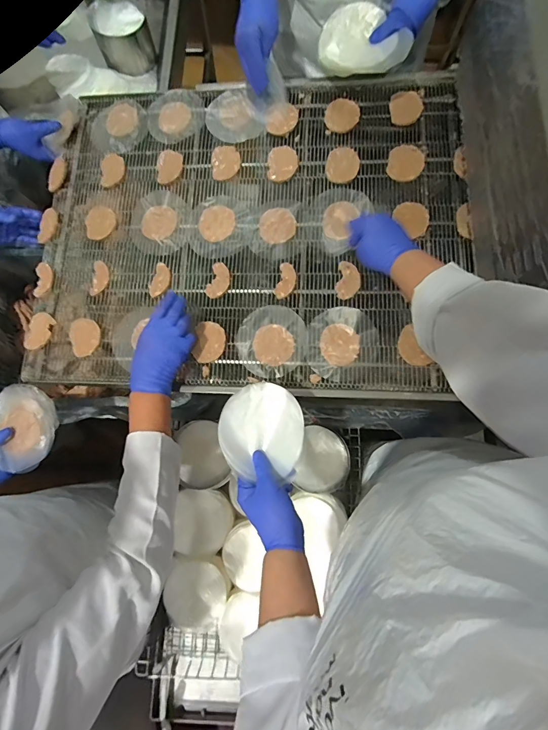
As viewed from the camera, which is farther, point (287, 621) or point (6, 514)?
point (6, 514)

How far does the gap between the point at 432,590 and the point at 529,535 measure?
0.056 m

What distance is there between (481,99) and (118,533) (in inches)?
32.15

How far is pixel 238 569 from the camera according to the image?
76.1cm

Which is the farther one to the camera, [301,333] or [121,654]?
[301,333]

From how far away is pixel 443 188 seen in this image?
0.663m

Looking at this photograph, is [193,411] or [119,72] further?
[119,72]

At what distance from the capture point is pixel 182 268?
67.1 centimetres

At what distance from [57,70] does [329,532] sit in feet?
4.624

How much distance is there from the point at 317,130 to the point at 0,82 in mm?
963

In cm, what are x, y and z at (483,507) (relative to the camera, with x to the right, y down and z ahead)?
(12.3, 8.4, 21.6)

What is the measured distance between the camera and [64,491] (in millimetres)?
689

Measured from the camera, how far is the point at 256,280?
65.6 centimetres

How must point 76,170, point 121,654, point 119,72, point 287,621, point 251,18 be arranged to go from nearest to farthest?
point 287,621 < point 121,654 < point 251,18 < point 76,170 < point 119,72

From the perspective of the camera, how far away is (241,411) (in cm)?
52.3

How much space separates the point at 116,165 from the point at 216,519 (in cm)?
74.9

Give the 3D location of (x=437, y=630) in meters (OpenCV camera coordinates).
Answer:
(0.070, 0.114, 0.157)

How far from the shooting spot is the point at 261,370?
62.1 centimetres

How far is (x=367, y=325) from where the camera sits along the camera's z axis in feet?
2.008

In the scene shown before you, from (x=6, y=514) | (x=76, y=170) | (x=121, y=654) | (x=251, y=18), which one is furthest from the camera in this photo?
(x=76, y=170)

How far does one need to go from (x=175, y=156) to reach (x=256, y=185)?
173 mm

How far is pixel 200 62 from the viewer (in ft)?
5.980

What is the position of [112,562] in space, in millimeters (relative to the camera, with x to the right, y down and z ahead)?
(-200, 244, 455)
